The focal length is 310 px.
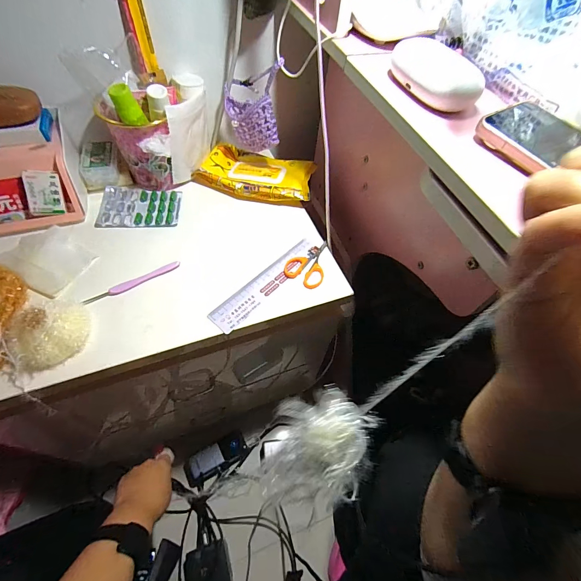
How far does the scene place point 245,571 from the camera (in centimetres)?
62.8

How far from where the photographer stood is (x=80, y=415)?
698 millimetres

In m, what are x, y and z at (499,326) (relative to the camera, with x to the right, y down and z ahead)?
(0.111, 0.019, 0.167)

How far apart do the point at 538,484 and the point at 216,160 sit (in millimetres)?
573

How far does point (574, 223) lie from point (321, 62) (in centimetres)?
35.7

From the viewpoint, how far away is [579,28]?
258 millimetres

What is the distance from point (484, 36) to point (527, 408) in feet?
1.089

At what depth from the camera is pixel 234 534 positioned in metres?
0.648

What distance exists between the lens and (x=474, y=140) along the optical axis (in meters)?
0.258

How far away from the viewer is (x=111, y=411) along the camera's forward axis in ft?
2.454

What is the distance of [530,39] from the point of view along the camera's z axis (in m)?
0.276

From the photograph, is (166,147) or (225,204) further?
(225,204)

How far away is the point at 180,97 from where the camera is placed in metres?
0.482

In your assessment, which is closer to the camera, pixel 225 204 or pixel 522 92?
pixel 522 92

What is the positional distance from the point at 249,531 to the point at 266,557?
0.193 ft

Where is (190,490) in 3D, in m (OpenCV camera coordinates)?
(-0.222, 0.442, 0.693)

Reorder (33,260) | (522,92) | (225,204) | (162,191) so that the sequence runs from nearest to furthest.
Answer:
(522,92)
(33,260)
(162,191)
(225,204)

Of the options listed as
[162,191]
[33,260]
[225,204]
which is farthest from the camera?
[225,204]

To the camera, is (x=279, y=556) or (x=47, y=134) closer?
(x=47, y=134)

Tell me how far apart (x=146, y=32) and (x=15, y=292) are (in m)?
0.389

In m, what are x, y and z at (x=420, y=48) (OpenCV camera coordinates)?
(0.120, -0.222, 0.289)

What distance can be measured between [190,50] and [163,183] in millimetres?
207

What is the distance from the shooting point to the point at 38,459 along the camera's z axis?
1.854ft
